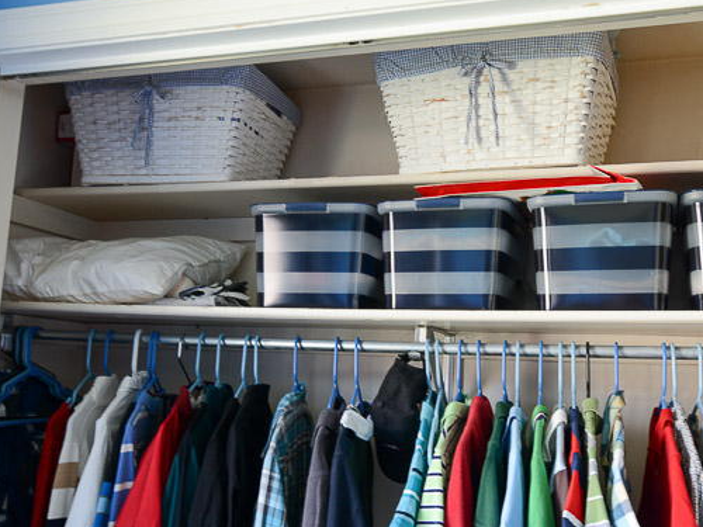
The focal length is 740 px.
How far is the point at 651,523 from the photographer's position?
1.39 meters

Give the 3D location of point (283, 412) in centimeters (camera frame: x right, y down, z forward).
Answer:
(-15, 32, 162)

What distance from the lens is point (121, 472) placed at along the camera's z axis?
162 centimetres

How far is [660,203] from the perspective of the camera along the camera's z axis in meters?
1.42

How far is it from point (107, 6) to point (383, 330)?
1058 mm

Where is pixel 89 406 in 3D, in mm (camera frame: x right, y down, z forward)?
(-604, 332, 1755)

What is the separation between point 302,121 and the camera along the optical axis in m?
2.17

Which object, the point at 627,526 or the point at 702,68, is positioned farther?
the point at 702,68

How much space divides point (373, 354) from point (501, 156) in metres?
0.71

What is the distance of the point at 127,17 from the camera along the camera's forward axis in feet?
4.36

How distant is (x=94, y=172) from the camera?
1.93 metres

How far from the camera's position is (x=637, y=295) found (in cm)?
140

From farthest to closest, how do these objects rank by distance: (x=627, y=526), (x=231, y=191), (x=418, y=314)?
(x=231, y=191)
(x=418, y=314)
(x=627, y=526)

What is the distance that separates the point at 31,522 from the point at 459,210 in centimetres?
123

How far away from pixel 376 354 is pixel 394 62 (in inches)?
31.0

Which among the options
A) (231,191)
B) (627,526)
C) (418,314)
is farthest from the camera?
(231,191)

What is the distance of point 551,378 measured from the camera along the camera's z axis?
1847mm

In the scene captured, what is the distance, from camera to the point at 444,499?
1.38m

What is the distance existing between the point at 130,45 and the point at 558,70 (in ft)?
2.73

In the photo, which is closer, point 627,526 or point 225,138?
point 627,526

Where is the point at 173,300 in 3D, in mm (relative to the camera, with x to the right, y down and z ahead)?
(-414, 86, 1766)

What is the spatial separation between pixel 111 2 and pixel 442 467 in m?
1.03

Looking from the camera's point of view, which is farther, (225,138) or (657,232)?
(225,138)
